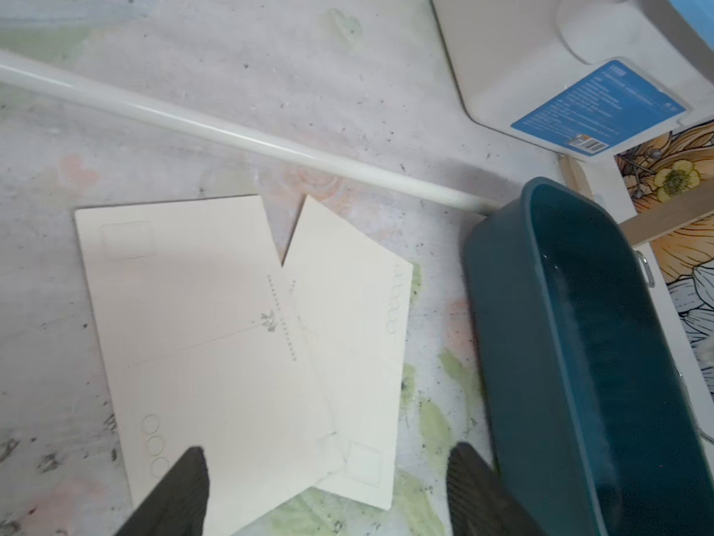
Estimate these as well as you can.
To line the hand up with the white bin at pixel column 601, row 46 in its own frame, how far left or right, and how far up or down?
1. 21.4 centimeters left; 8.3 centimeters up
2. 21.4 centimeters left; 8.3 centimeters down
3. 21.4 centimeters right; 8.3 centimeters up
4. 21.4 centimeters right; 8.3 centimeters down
3
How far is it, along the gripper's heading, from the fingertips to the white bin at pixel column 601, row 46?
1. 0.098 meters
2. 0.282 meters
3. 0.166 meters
2
